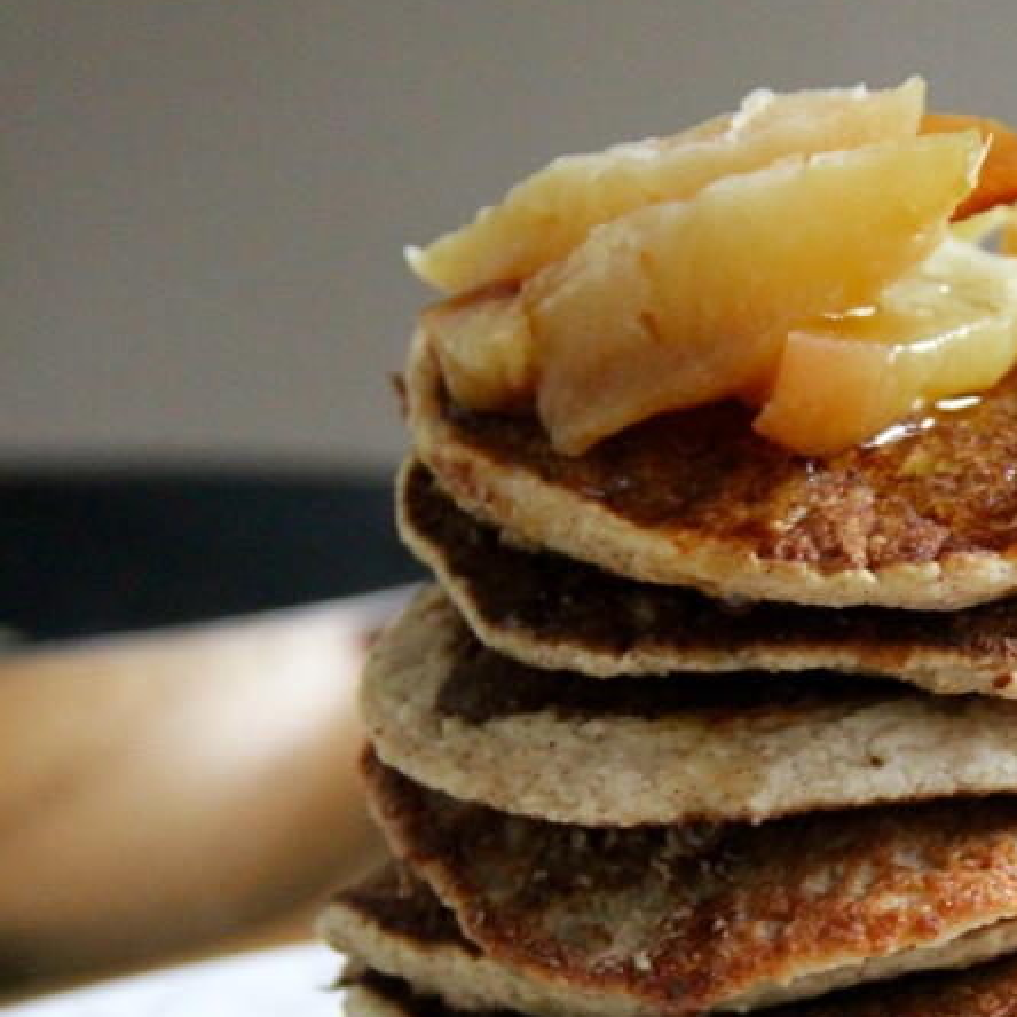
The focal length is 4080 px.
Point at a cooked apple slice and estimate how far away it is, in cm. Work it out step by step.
Pixel: (658, 177)
Edges: (408, 262), (919, 83)
Size in pixels = √((919 - 408)² + (262 - 83)²) = 541 px
Physical size ≈ 5.8 cm
Distance = focal length × physical size / size in pixels = 4080 × 5.8 / 541 = 43.7 cm
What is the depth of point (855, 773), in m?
0.406
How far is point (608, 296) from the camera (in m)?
0.420
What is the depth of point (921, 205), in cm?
41.4
